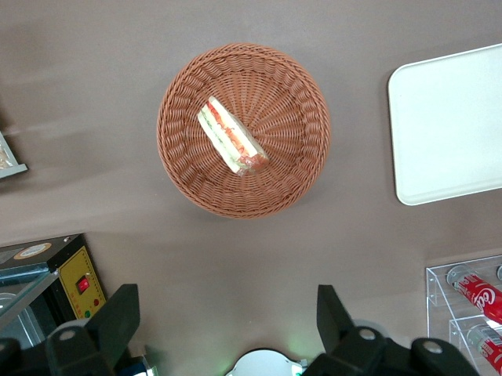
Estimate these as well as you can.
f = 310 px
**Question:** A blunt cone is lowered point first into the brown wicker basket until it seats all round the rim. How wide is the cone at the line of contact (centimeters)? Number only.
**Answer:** 27.3

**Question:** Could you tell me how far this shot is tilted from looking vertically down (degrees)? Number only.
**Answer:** 16

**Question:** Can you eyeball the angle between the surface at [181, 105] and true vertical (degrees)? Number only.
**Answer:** 30

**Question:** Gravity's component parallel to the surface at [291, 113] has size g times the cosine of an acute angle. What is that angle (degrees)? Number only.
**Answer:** 86

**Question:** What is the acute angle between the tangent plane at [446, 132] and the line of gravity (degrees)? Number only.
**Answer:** 90

